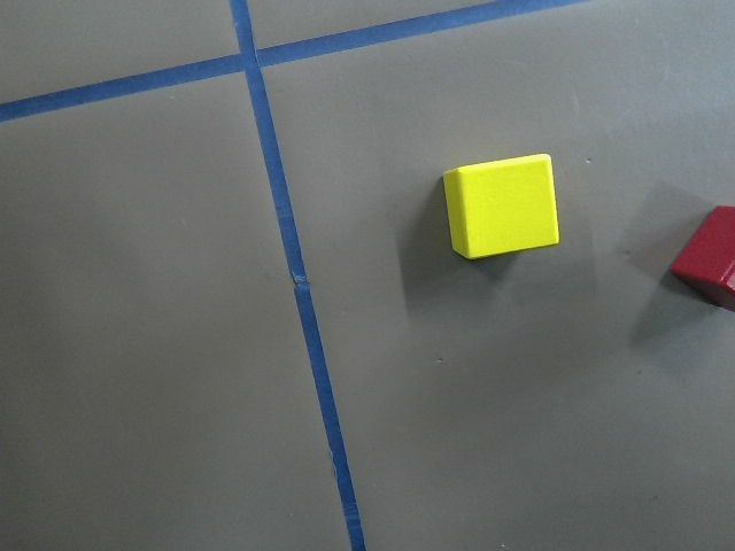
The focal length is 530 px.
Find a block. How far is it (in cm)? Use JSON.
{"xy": [501, 201], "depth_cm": 28.0}
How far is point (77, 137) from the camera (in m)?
0.315
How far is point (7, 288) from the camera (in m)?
0.327
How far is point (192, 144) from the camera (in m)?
0.317
